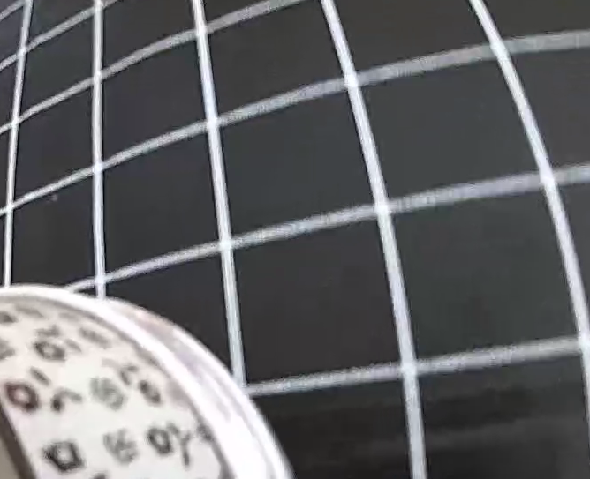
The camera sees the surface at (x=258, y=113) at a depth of 19 centimeters.
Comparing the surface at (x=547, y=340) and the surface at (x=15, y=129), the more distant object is the surface at (x=15, y=129).
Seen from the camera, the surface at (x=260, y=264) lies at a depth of 17 centimeters.
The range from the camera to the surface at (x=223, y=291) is 17 centimeters.
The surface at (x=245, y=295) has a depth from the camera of 17 centimeters.
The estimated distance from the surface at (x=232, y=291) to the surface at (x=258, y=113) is 6 centimeters.
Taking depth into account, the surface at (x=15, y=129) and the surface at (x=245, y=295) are 15 centimeters apart.
